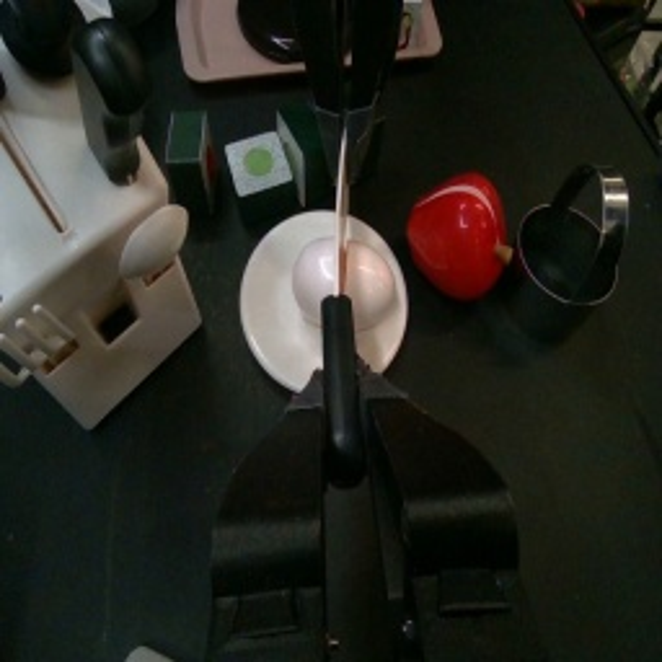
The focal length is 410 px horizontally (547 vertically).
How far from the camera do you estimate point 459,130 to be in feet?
1.127

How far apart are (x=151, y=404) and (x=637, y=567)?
0.930 ft

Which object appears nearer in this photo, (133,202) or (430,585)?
(430,585)

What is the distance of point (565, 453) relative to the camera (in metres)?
0.245

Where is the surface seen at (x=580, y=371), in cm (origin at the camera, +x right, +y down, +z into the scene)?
(16.4, 1.8, 26.7)

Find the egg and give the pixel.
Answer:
(368, 267)

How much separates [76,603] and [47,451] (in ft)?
0.214

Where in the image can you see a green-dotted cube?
(254, 164)

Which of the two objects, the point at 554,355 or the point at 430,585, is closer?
the point at 430,585

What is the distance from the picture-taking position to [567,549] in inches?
8.85

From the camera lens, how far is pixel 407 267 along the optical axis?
287 millimetres

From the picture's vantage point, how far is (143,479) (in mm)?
220

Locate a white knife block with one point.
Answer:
(91, 298)

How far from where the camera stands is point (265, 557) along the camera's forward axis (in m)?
0.072

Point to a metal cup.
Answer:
(575, 239)

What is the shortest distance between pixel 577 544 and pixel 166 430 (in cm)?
23.7

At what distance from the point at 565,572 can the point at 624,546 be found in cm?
3.9

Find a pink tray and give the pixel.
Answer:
(210, 47)

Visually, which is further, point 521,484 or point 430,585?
point 521,484

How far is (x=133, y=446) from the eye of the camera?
0.226 meters

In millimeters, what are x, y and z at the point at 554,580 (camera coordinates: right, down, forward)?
(121, 101, 218)

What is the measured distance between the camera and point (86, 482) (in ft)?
0.714

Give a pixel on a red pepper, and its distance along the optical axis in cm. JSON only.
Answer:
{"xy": [461, 234], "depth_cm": 24.7}
